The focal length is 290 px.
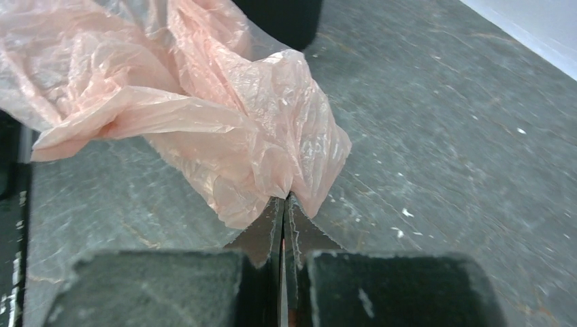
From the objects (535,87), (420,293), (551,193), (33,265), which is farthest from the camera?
(535,87)

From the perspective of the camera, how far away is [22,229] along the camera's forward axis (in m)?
0.28

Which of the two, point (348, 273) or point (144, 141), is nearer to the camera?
point (348, 273)

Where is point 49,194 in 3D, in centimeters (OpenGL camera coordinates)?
(-24.8, -3.1, -30.3)

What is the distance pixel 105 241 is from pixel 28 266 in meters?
0.07

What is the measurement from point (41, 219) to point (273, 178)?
0.29 meters

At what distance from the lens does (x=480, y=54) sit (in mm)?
450

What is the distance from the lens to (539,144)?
35.2cm

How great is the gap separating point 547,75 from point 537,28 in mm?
96

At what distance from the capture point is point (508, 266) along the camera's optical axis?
27.0 cm

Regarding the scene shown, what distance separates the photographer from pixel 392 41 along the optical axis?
1.523ft

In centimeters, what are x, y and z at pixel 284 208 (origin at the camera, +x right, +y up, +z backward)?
(-0.1, -1.7, -11.7)

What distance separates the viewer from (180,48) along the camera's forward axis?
0.15m

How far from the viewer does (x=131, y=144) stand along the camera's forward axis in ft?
1.12

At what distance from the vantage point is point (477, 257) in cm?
27.4

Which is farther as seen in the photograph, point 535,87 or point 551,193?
point 535,87

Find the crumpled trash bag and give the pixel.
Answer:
(204,116)

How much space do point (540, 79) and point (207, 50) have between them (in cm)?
48.9
